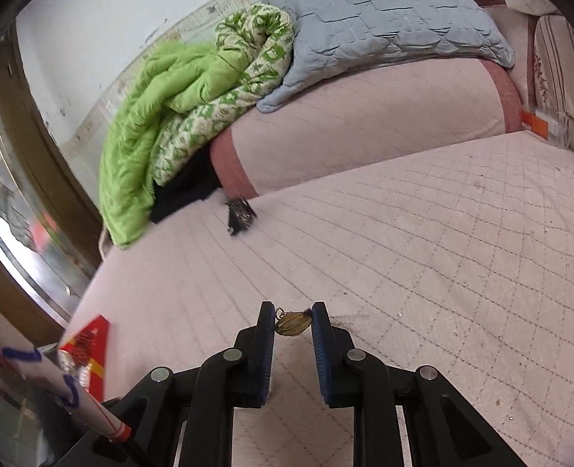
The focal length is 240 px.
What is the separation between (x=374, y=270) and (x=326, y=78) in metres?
0.410

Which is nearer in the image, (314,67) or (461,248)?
(461,248)

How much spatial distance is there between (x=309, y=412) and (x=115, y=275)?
620mm

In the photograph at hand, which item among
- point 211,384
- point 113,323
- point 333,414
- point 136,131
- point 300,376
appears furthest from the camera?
point 136,131

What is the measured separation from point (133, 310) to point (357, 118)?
0.580m

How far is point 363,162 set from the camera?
464 mm

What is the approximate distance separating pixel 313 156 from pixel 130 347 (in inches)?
19.73

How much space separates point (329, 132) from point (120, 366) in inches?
22.68

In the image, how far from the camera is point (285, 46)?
1.285 ft

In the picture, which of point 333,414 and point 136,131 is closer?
point 333,414

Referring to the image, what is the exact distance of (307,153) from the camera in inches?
18.91

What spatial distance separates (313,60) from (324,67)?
0.98 inches

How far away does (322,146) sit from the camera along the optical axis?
46.7cm

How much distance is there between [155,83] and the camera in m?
0.486

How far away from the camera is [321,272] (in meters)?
0.277

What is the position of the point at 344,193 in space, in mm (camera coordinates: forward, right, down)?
(389, 96, -68)

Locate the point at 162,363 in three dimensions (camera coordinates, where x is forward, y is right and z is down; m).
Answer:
(0.254, -0.169, 0.172)

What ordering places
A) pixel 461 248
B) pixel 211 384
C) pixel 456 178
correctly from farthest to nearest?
pixel 456 178 > pixel 461 248 > pixel 211 384

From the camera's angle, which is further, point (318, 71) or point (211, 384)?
point (318, 71)

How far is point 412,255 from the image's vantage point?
9.42 inches

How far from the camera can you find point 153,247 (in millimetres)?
534

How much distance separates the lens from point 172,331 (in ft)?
0.969

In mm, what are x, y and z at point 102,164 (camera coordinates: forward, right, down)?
(637, -657, -258)
